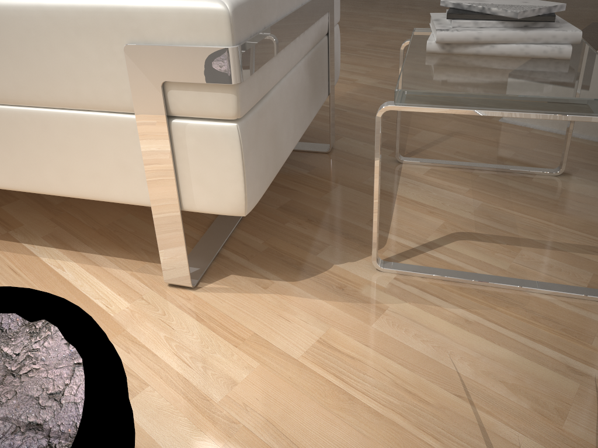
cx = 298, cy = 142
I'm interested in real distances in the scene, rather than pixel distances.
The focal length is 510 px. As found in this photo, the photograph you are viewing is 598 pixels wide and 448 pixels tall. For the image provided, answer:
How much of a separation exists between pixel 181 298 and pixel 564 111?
2.57ft

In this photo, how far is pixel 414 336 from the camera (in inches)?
35.6

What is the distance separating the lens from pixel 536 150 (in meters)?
1.58

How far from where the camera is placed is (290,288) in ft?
3.39

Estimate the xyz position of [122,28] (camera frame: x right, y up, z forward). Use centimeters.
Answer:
(-29, 19, 84)

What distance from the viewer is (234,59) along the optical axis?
81 cm

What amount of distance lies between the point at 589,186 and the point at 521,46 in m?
0.54

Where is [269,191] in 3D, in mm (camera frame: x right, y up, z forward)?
(-81, -135, 1401)

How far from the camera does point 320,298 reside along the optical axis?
100 centimetres

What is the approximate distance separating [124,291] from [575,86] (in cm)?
94

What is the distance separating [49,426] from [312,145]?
4.26 feet

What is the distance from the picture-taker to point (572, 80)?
0.92m

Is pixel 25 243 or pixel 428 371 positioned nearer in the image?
pixel 428 371

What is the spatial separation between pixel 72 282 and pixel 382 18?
10.0 feet

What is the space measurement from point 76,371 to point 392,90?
187 centimetres

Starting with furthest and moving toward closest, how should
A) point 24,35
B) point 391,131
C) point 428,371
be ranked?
point 391,131 → point 24,35 → point 428,371

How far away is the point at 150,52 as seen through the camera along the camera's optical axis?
84 cm

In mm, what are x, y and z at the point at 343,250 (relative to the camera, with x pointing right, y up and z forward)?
(100, -242, 1143)

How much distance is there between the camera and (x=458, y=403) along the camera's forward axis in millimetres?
778

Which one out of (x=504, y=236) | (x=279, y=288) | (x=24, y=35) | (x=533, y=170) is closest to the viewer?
(x=24, y=35)

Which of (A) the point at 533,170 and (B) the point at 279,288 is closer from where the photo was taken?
(B) the point at 279,288

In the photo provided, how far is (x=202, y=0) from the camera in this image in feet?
2.62

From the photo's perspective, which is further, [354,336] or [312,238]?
[312,238]
